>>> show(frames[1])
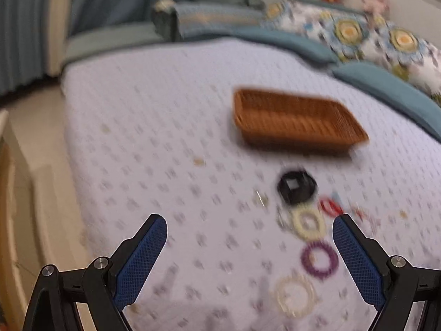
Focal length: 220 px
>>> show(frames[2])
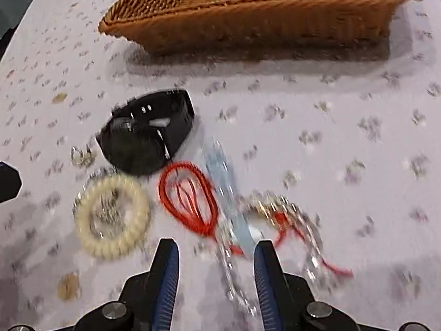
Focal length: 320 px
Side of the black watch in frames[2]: left.
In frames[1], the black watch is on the right.
